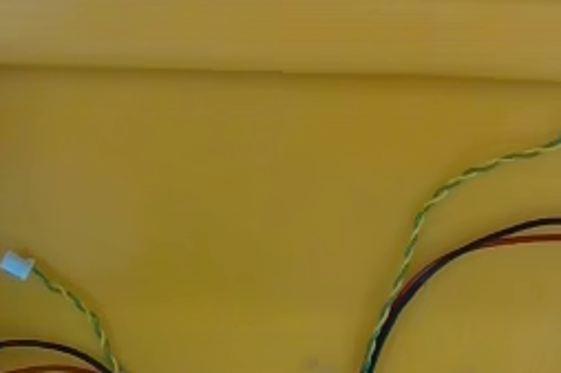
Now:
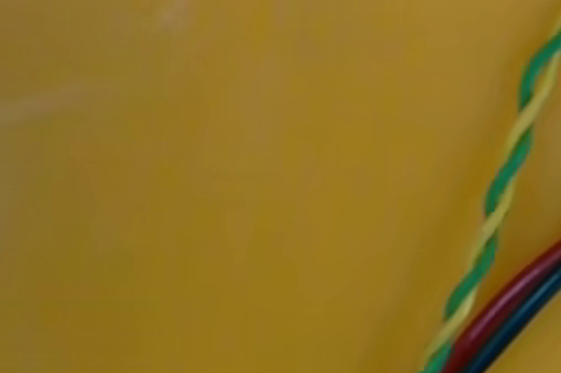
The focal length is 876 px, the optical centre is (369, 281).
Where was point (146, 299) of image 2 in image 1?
[302, 280]
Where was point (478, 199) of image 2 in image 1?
[401, 254]
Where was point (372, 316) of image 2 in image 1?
[371, 287]
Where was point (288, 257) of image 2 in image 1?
[346, 268]
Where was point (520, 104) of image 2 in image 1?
[414, 226]
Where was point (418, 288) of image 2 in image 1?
[385, 278]
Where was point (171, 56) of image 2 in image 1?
[315, 212]
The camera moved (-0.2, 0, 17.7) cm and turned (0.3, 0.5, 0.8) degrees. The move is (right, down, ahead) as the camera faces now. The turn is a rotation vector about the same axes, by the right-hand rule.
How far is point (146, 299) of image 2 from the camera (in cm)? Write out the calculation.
Same point in image 1: (302, 280)
Lens distortion: small
With the camera's turn undone = (302, 280) rotated by (-0.3, -0.5, -0.8) degrees = (294, 286)
Shift in x = 294 − 146 = 148 px
Pixels from centre = 294 − 369 = -75 px
Depth = (focal length × move right − pixels from centre × move ahead) ÷ shift = (876 × (-0.2) − (-75) × 17.7) ÷ 148 = (-175.2 − (-1327.5)) ÷ 148 = 1152.3 ÷ 148 = 7.8 cm
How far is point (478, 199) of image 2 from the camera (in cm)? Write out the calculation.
Same point in image 1: (401, 254)
Lens distortion: small
With the camera's turn undone = (401, 254) rotated by (-0.3, -0.5, -0.8) degrees = (393, 258)
Shift in x = 393 − 478 = -85 px
Pixels from centre = 393 − 369 = 24 px
Depth = (focal length × move right − pixels from centre × move ahead) ÷ shift = (876 × (-0.2) − 24 × 17.7) ÷ (-85) = (-175.2 − 424.8) ÷ (-85) = -600 ÷ (-85) = 7.1 cm
